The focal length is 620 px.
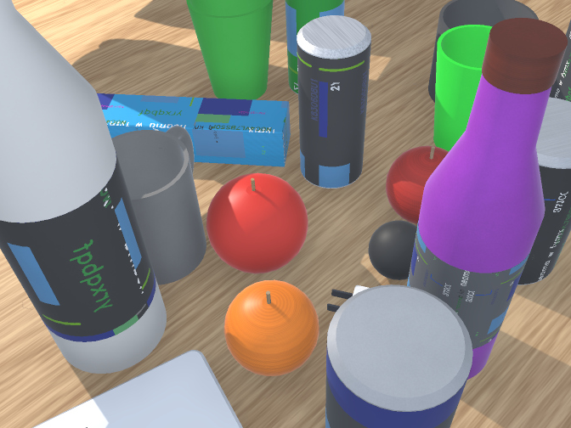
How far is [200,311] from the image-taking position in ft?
1.455

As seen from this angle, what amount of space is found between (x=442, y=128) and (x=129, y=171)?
0.859 feet

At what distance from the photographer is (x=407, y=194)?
457mm

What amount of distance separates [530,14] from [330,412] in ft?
1.361

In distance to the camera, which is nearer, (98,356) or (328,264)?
(98,356)

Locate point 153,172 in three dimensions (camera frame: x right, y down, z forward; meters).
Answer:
(-0.100, -0.031, 0.468)

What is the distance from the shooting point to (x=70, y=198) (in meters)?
0.302

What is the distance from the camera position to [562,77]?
0.473 metres

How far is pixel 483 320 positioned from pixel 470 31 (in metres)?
0.268

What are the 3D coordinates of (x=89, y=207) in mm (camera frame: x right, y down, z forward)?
(-99, -3, 314)

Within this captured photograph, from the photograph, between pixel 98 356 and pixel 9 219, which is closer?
pixel 9 219

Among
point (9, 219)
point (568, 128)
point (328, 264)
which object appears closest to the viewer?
point (9, 219)

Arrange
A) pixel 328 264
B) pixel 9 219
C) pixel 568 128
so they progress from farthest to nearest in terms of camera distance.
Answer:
pixel 328 264
pixel 568 128
pixel 9 219

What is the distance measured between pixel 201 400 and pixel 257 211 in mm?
127

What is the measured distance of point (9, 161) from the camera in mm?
276

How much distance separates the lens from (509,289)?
0.333m

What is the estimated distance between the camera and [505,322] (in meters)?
0.428

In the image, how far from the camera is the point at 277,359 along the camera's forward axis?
37.2 centimetres

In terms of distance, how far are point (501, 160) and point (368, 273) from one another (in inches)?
7.80

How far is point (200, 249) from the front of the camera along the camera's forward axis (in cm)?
46.6

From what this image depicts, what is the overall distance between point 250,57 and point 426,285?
1.008 ft

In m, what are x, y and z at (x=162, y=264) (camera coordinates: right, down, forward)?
(-0.088, 0.036, 0.445)
